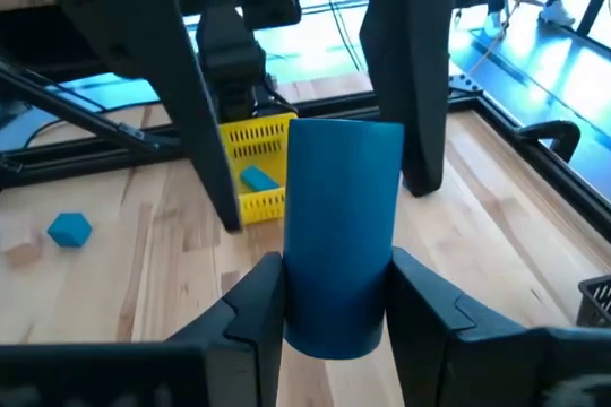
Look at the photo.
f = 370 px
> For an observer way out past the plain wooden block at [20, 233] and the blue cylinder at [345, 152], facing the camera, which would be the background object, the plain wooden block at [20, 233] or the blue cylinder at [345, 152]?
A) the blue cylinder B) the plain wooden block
A)
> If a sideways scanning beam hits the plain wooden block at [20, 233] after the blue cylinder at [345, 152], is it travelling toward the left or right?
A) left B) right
A)
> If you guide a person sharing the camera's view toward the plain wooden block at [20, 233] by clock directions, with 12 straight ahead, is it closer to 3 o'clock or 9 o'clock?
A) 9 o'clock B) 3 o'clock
A)
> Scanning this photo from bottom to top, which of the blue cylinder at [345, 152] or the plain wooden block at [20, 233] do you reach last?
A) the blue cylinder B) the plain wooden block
A)
